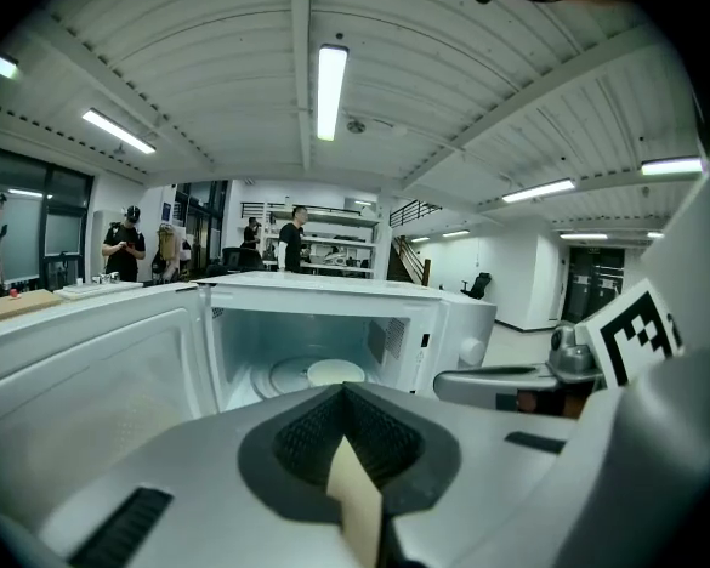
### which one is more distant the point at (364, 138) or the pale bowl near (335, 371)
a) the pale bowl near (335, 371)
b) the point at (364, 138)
b

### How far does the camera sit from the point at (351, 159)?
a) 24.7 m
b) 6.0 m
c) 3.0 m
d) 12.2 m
c

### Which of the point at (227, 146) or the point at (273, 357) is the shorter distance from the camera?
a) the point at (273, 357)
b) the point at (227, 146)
a

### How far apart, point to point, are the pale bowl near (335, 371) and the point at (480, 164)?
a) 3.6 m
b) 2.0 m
a

